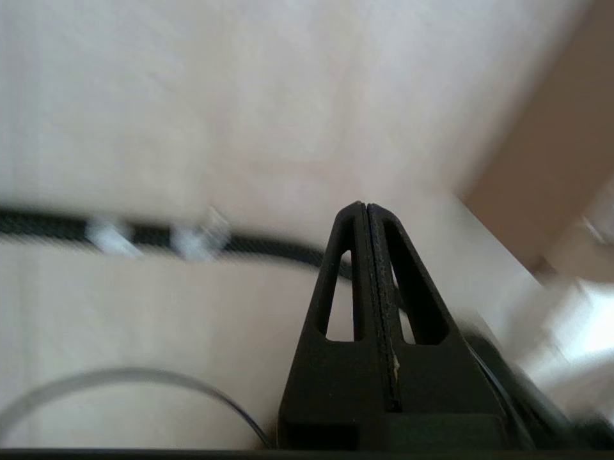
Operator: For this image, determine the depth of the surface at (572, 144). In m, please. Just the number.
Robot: 0.306
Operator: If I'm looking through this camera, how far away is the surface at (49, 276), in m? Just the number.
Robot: 0.324
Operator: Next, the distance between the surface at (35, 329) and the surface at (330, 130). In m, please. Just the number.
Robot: 0.291
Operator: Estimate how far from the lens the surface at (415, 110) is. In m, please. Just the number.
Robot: 0.331
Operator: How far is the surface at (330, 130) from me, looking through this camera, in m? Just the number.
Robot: 0.320
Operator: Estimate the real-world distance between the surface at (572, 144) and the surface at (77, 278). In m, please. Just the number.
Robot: 0.398
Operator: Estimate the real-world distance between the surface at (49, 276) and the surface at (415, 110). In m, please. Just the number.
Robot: 0.313
